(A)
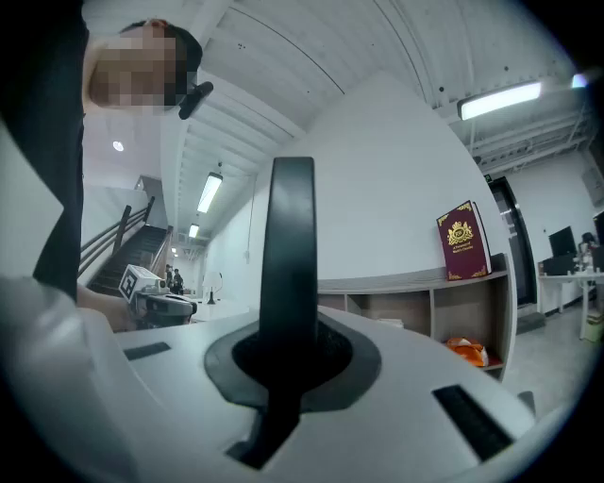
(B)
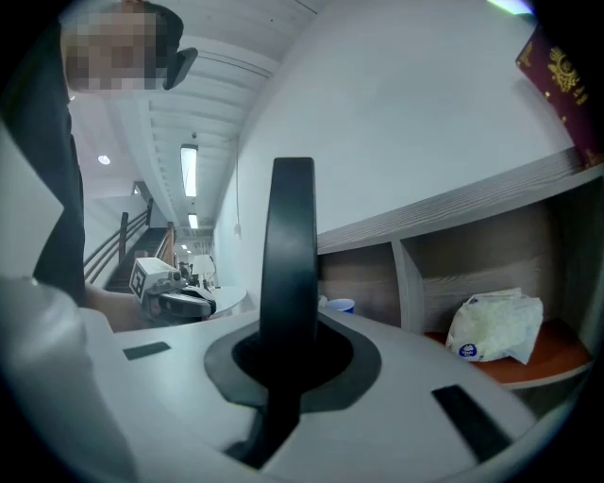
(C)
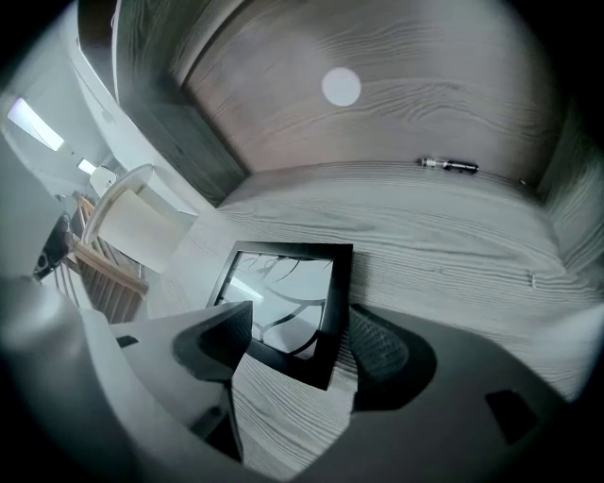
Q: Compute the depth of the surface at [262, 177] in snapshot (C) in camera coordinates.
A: about 31.9 centimeters
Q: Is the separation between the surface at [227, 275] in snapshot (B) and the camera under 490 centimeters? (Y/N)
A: Y
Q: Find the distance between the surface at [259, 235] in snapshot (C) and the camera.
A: about 20.5 centimeters
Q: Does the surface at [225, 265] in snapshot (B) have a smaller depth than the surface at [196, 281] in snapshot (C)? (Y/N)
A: N
